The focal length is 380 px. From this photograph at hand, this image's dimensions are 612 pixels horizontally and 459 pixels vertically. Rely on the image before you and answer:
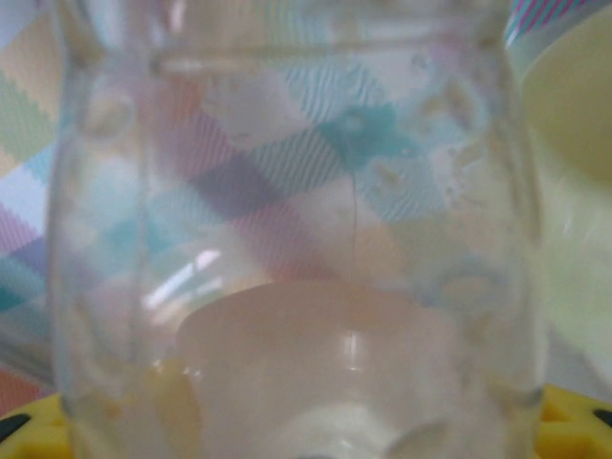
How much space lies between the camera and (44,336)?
2.351 ft

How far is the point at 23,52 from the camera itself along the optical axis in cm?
35.2

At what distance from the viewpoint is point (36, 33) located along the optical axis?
0.340 meters

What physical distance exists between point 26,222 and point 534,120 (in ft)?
1.988

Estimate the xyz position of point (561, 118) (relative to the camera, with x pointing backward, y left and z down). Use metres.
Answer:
(-0.300, -0.210, -0.091)

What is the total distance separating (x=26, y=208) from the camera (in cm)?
49.2

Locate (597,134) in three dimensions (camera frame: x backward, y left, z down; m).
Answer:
(-0.307, -0.244, -0.080)

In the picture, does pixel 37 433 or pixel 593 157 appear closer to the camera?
pixel 37 433

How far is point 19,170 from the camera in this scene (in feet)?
1.472

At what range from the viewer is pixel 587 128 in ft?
1.001

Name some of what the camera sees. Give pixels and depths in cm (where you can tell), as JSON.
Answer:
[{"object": "clear bottle", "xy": [287, 220]}, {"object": "cream bin", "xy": [574, 191], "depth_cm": 33.4}]

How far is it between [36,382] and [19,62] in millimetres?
684

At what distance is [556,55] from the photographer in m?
0.278

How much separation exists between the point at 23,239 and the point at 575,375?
706 mm

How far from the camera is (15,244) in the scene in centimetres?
54.2

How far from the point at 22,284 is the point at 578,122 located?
766mm
